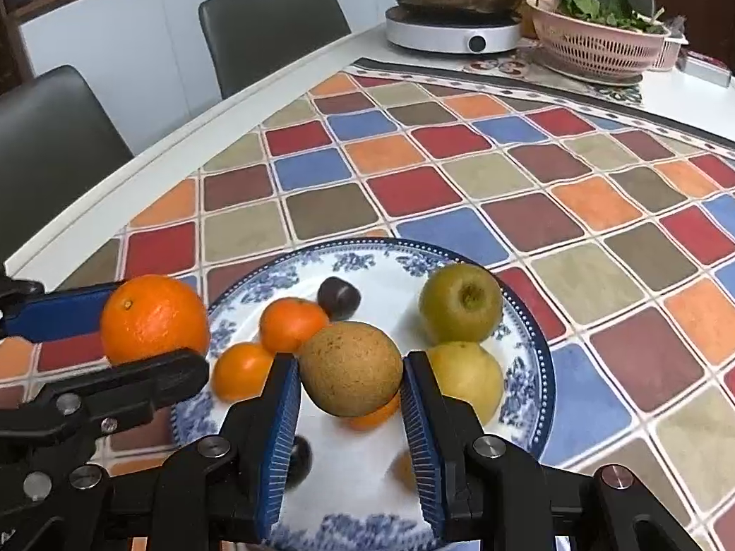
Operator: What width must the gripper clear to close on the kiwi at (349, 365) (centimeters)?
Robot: 2.6
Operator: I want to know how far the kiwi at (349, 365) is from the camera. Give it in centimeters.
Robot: 10.3
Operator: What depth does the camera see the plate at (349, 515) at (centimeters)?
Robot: 17.6
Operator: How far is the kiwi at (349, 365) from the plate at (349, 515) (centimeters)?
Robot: 12.0
